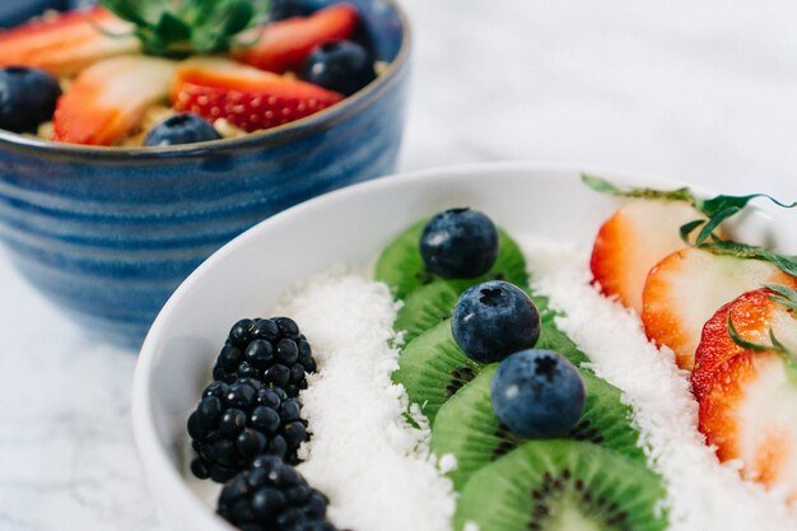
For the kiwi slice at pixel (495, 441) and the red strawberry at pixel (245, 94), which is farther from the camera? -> the red strawberry
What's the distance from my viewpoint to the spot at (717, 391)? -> 26.7 cm
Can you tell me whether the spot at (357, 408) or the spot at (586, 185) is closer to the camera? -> the spot at (357, 408)
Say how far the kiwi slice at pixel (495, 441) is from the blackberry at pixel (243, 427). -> 4.7 cm
